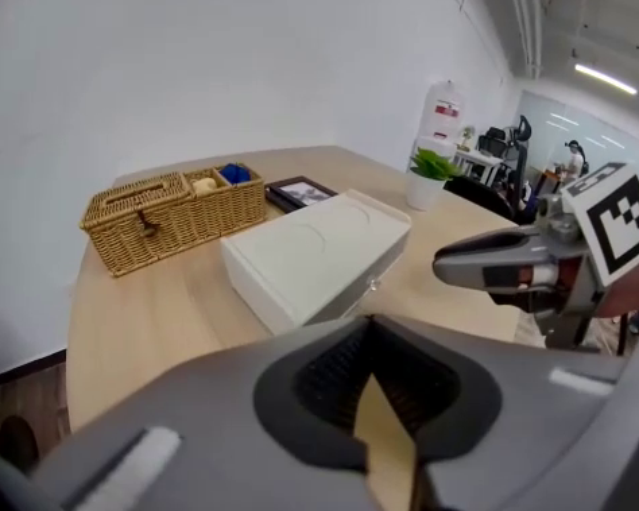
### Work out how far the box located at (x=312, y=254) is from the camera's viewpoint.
About 23.5 cm.

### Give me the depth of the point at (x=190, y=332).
About 22.9 cm.

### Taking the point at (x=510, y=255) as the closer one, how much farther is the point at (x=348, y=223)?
About 17.2 cm.

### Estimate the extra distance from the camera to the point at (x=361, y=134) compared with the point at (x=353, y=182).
About 47.4 cm.

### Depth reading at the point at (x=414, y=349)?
About 7.2 cm.

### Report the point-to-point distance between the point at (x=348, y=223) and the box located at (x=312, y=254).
About 8.5 cm.

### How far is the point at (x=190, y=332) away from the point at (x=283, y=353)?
About 21.5 cm.

